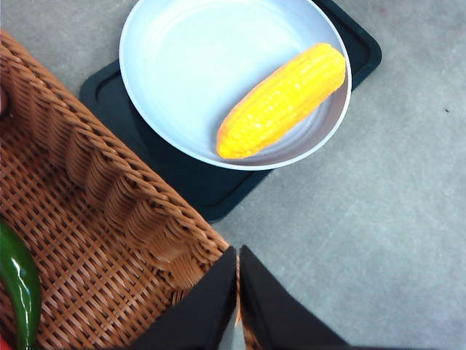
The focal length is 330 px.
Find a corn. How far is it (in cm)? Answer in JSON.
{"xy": [284, 98], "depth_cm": 26.3}
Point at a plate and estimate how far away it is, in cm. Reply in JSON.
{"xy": [193, 56], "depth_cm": 31.4}
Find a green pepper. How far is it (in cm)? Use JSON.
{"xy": [18, 270], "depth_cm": 20.7}
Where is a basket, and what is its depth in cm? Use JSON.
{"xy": [120, 247], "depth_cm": 24.3}
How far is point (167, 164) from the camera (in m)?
0.275
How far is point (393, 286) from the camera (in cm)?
27.9
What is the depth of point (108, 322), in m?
0.224
